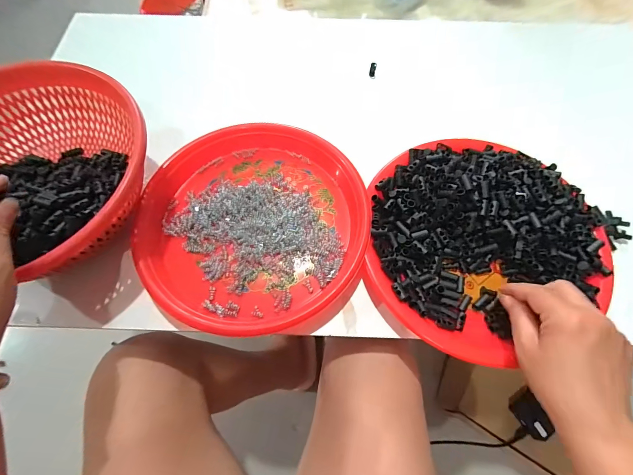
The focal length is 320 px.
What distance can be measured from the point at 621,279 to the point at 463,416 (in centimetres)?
40.1

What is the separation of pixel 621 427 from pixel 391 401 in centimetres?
18.0

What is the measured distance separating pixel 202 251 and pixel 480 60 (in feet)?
1.814

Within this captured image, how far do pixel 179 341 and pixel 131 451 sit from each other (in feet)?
0.451

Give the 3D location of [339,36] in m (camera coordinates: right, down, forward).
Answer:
(0.042, -0.363, 0.583)

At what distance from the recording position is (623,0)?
23.70 inches

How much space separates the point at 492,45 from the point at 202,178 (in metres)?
0.523

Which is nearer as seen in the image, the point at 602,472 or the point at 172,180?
the point at 602,472

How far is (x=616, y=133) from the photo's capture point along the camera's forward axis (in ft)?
1.483

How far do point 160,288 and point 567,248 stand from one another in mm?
411

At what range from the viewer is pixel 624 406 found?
228 mm

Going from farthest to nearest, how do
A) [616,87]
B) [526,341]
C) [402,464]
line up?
[616,87] > [402,464] > [526,341]

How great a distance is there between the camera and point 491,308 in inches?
13.01

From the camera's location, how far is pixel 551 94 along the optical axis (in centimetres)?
51.9

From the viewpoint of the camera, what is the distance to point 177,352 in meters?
0.449

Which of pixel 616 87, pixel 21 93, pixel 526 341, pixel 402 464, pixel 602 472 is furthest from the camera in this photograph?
pixel 616 87

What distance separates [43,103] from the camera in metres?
0.392

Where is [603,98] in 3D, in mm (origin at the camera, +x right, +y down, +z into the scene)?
(441, -214, 496)

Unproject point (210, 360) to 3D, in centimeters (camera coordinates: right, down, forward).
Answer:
(-16.0, 18.6, 48.7)

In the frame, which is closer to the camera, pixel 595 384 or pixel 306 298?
pixel 595 384

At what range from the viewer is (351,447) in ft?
1.075

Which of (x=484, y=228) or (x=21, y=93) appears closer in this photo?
(x=484, y=228)

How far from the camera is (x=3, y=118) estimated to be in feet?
1.266
